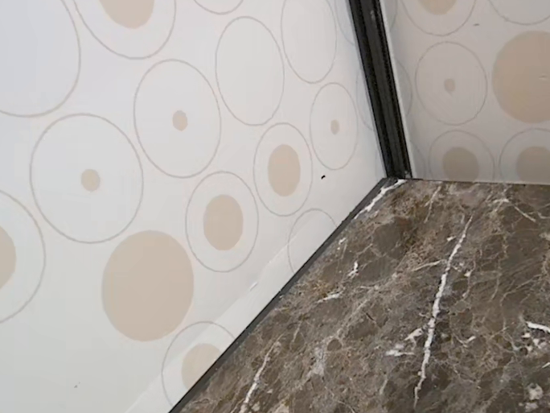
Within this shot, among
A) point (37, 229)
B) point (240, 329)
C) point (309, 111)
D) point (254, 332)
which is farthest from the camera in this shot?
point (309, 111)

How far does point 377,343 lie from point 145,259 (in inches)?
9.56

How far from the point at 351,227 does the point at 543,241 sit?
244mm

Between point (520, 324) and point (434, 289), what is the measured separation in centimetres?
10.4

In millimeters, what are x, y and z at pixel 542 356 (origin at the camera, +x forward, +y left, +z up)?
(422, -229, -118)

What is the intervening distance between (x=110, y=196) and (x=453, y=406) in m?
0.354

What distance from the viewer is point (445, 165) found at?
2.650 ft

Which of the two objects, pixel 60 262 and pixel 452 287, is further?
pixel 452 287

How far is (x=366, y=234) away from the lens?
68.2 centimetres

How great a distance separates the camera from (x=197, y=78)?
595 mm

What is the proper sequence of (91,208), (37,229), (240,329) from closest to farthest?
(37,229) < (91,208) < (240,329)

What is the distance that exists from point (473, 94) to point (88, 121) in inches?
19.02

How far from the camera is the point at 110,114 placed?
529 millimetres

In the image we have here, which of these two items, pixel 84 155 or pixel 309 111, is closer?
pixel 84 155

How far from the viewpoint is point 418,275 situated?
1.891ft

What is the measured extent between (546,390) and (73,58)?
46.6 centimetres

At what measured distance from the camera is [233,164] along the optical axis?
63.4 centimetres

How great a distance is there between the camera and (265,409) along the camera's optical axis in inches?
19.25

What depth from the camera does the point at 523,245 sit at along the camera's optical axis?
21.84 inches

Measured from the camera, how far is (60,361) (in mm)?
496

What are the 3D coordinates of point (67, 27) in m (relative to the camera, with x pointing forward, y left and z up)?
(0.500, 0.164, 0.128)

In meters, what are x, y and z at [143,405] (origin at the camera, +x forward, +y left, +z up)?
(0.552, 0.134, -0.194)

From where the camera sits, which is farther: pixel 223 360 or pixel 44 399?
pixel 223 360
